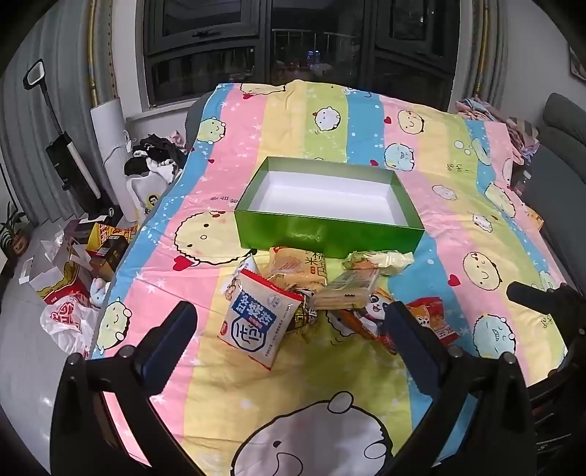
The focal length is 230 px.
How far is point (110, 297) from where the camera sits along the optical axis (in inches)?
9.47

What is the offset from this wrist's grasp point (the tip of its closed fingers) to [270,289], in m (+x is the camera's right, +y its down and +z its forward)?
(-0.023, 0.015, 0.092)

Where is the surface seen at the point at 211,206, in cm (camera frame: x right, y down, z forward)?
(-15.8, -6.4, 40.9)

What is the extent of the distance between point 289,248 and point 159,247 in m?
0.214

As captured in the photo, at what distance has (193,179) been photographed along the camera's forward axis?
476 millimetres

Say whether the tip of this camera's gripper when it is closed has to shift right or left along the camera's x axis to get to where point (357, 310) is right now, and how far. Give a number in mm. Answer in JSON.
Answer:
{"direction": "right", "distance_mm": 65}

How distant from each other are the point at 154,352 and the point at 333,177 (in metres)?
0.443

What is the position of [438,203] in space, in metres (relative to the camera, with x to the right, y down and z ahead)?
(0.353, -0.088, 0.460)

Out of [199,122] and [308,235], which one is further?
[199,122]

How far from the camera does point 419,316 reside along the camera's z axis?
0.240 m

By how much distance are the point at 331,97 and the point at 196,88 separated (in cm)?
87.5

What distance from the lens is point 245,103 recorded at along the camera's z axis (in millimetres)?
542

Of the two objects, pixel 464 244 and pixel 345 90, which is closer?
pixel 464 244

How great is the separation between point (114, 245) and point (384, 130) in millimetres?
948

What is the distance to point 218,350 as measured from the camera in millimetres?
223

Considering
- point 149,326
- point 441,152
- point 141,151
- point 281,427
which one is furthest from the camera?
point 441,152

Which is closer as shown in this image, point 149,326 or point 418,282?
point 149,326

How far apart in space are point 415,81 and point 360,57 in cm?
46.7

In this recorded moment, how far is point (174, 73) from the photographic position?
0.858m

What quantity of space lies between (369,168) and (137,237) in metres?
0.470

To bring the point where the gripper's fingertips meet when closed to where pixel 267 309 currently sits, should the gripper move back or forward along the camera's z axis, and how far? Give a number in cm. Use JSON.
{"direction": "forward", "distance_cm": 8.6}

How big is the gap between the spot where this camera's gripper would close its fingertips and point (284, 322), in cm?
9.2

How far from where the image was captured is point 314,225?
294mm

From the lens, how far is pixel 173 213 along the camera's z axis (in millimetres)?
385

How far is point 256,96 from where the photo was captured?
1.805 feet

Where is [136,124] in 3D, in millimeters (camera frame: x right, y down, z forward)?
(-868, -634, 887)

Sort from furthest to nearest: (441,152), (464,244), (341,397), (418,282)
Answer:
(441,152), (464,244), (418,282), (341,397)
